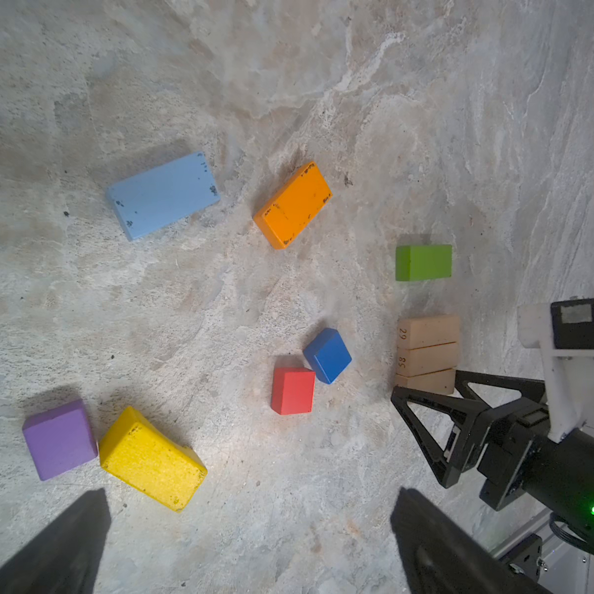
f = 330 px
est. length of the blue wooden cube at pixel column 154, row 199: 6 centimetres
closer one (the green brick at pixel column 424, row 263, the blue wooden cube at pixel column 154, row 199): the blue wooden cube
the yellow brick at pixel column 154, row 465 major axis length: 6 centimetres
